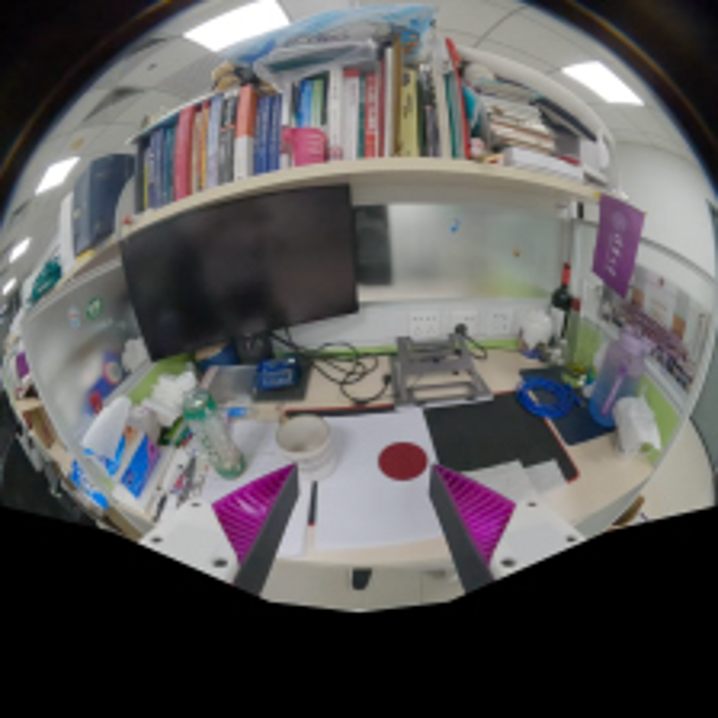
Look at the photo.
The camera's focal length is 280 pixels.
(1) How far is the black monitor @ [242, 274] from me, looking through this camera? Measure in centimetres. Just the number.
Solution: 56.2
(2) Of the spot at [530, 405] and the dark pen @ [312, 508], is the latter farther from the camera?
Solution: no
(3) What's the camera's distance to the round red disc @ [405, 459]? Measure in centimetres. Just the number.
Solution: 46.6
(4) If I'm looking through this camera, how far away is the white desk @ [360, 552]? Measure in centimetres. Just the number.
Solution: 32.6
